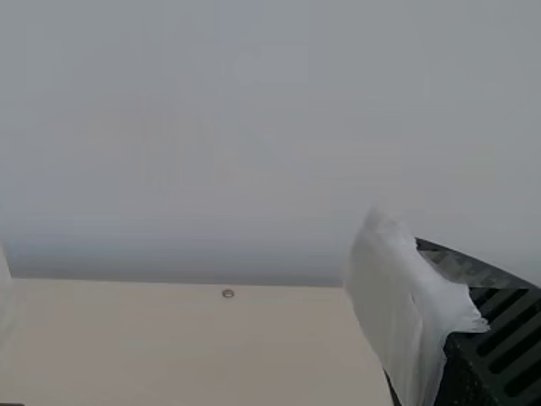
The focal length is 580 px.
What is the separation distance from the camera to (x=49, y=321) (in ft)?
2.032

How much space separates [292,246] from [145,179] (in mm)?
201

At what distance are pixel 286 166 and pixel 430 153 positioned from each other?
0.538ft

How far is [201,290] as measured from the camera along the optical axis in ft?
2.268

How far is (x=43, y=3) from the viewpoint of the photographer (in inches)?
22.92

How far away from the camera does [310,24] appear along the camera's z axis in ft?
1.999

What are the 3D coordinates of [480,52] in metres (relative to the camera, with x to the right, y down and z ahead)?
(0.215, -0.155, 0.634)

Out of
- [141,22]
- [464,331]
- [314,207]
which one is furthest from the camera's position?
[314,207]

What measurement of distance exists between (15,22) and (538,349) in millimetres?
623

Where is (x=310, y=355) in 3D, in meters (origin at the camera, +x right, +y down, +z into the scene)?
(0.042, 0.162, 0.608)

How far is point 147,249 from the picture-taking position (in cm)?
72.3

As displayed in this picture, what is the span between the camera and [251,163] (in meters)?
0.678

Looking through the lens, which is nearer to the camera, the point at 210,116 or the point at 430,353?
the point at 430,353

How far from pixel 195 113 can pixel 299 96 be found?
11.5 cm

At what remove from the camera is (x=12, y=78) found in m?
0.614

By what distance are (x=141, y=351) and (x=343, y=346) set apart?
0.218 metres

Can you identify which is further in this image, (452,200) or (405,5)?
(452,200)

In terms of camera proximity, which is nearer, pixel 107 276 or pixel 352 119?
pixel 352 119

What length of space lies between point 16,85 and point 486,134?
1.714 ft

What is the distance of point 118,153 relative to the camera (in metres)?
0.662

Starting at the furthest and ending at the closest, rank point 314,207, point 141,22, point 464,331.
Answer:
point 314,207, point 141,22, point 464,331

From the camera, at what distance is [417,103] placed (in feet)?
2.152

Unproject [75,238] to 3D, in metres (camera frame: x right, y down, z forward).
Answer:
(-0.247, 0.044, 0.710)
